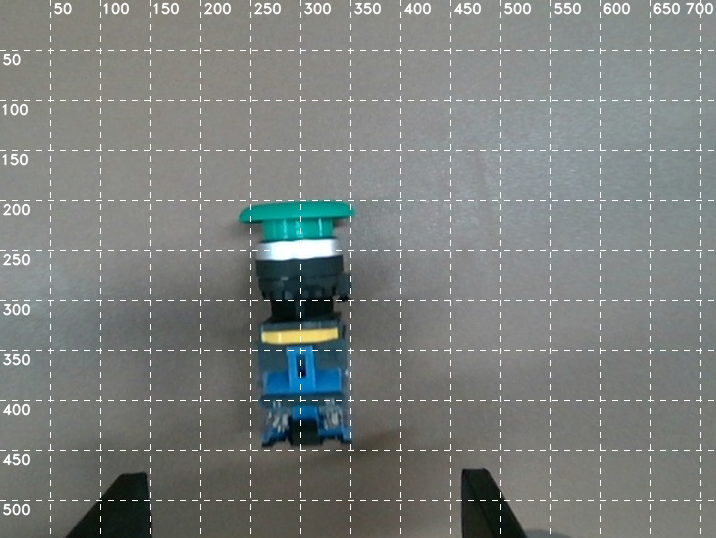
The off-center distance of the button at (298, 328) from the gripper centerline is 0.003 m to the left.
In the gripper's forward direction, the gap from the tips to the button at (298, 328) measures 0.014 m.
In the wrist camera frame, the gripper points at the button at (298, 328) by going up.
